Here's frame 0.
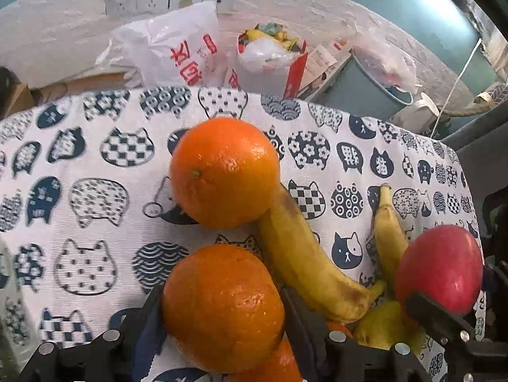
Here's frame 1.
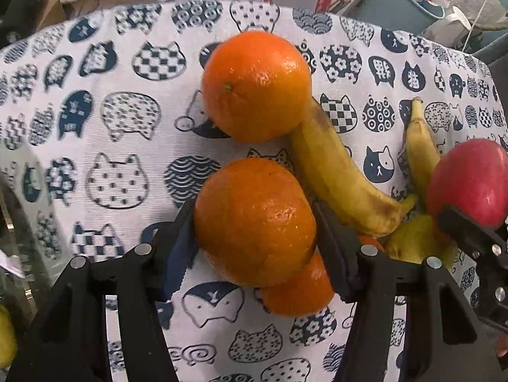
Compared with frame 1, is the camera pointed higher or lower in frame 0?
Higher
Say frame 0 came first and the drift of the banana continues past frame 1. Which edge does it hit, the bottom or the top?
The top
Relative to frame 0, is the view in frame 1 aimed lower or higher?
Lower
